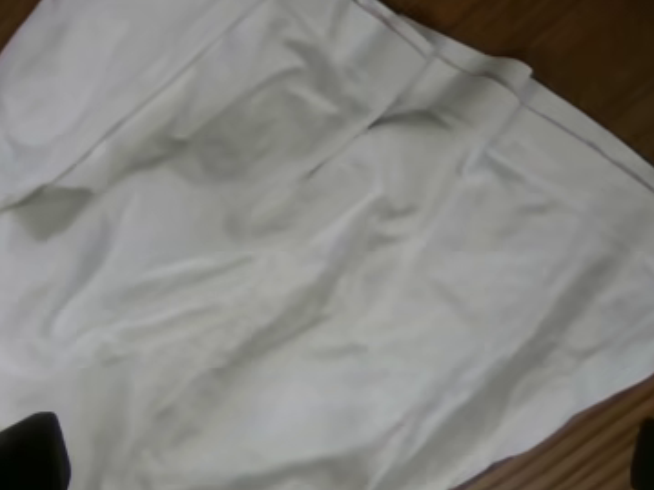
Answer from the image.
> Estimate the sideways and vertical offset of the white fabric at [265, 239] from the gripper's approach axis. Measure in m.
0.051 metres to the left; 0.060 metres down
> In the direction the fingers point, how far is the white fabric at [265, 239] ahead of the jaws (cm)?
about 20.0 centimetres
